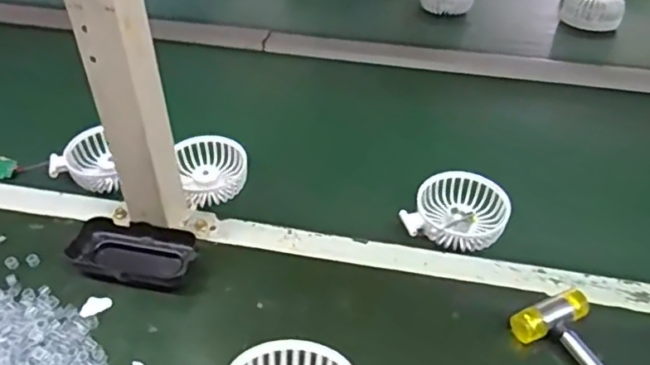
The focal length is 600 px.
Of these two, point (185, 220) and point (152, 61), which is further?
point (185, 220)

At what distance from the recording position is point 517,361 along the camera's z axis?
1.533ft

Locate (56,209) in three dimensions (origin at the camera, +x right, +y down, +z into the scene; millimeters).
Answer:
(-267, 27, 593)

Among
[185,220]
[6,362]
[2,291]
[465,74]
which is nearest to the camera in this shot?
[6,362]

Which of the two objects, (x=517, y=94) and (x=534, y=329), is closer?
(x=534, y=329)

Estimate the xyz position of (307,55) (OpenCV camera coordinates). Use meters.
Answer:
(-0.026, -0.188, 0.879)

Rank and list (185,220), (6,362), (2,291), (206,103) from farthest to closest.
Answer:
(206,103), (185,220), (2,291), (6,362)

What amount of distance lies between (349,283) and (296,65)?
17.62 inches

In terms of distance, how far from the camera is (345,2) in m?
1.117

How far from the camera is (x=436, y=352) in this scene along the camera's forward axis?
0.478 metres

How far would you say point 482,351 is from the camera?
0.476 meters

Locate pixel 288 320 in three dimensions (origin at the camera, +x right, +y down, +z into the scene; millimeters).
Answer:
(-30, 114, 492)

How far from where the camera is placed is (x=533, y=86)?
0.853 meters

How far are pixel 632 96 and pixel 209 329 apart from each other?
0.652 m

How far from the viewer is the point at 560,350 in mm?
469

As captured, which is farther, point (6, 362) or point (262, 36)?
point (262, 36)

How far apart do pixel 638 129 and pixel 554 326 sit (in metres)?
0.441

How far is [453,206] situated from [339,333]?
0.187 meters

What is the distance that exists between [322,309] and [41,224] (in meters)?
0.292

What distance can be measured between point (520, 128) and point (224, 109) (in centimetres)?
40.3

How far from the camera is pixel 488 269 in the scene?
1.771ft

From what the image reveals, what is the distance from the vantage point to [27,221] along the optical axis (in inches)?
22.80

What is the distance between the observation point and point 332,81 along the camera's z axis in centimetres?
86.2
